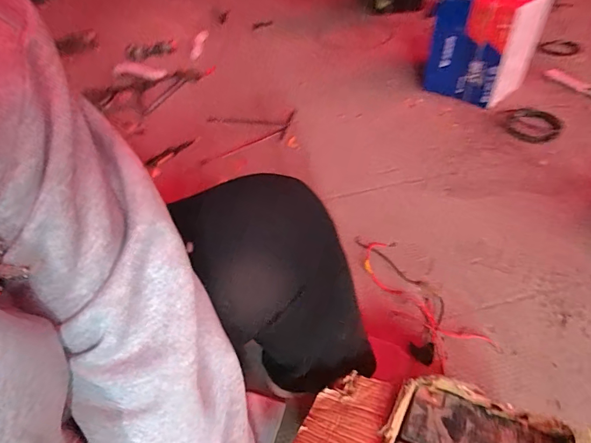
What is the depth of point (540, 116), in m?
1.120
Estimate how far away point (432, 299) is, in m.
0.760
